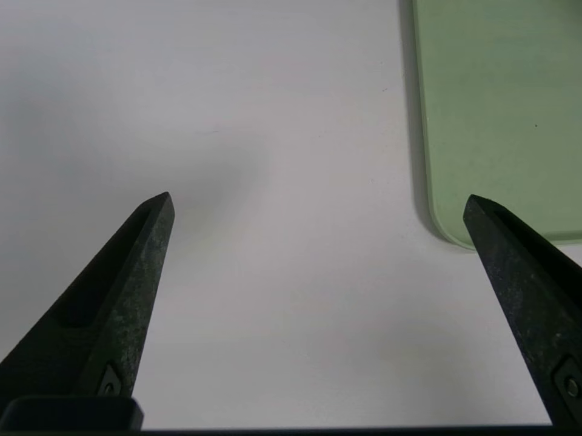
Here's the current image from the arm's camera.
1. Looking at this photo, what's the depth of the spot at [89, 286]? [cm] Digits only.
8.3
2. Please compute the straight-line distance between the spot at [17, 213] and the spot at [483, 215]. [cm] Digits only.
28.2
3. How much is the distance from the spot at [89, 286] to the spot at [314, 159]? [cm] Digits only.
20.8
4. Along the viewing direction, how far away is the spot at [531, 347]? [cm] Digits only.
9.1
